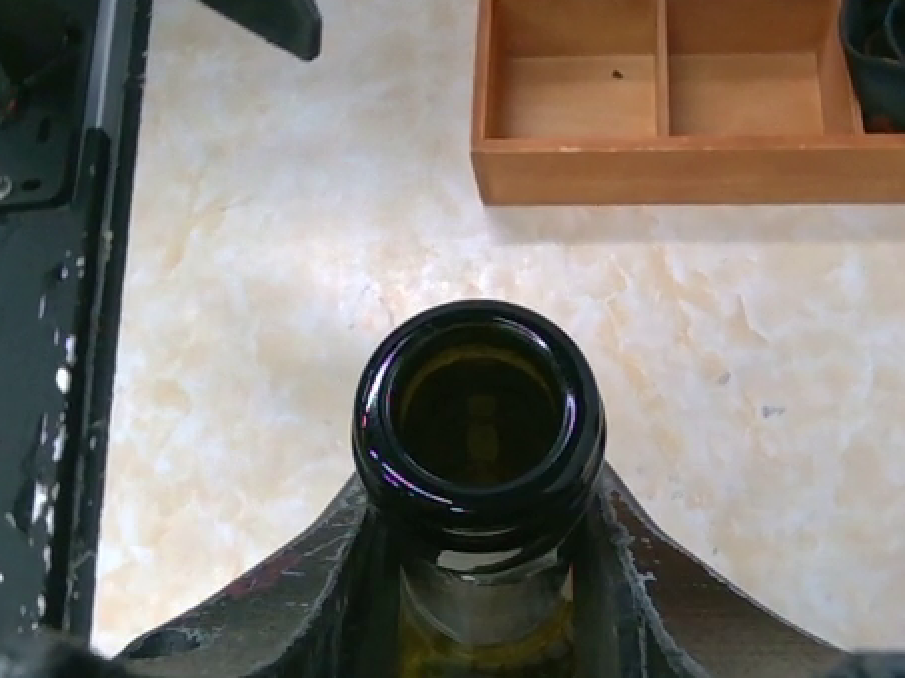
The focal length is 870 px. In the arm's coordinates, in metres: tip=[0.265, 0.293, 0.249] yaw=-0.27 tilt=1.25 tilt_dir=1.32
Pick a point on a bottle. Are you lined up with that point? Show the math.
Bottle: pixel (478, 415)
Going straight down, the gripper lands at: (495, 479)
Offset right in the image ~ 0.001 m
Offset up in the image ~ -0.002 m
Image right, in the arm's axes = (cos(yaw), sin(yaw)) = (cos(-0.27), sin(-0.27)) = (0.964, -0.267)
Image up, in the arm's axes = (-sin(yaw), cos(yaw)) = (0.267, 0.964)
Move = offset right * image right + offset up * image up = 0.001 * (0.964, -0.267) + (-0.002) * (0.267, 0.964) = (0.000, -0.002) m
Target = tip + move = (0.265, 0.293) + (0.000, -0.002) = (0.265, 0.291) m
Length of the move = sqrt(0.000**2 + (-0.002)**2) = 0.002 m
Lined up (within 0.02 m)? 0.002 < 0.02, so yes
